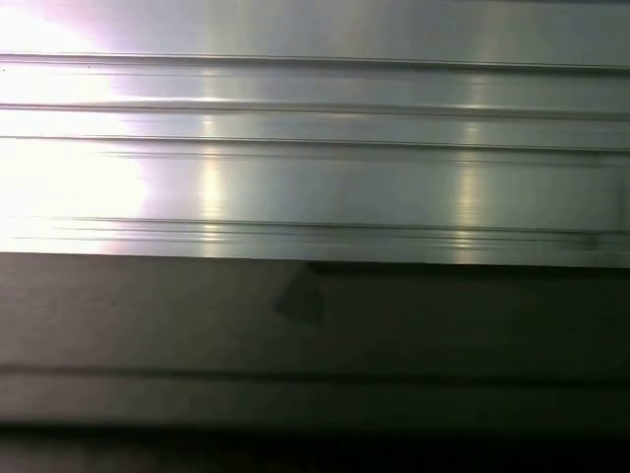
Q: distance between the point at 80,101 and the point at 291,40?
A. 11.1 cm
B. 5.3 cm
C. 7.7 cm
A. 11.1 cm
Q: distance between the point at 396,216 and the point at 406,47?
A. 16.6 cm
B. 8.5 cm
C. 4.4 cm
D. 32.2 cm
B. 8.5 cm
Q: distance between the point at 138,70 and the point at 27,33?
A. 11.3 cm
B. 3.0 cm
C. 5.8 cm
C. 5.8 cm
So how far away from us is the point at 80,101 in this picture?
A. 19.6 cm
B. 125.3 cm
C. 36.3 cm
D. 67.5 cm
A. 19.6 cm
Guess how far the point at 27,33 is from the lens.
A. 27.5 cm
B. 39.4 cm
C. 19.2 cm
C. 19.2 cm
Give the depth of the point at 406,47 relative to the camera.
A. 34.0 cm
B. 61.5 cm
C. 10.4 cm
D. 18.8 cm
D. 18.8 cm
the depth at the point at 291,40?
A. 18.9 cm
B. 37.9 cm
A. 18.9 cm
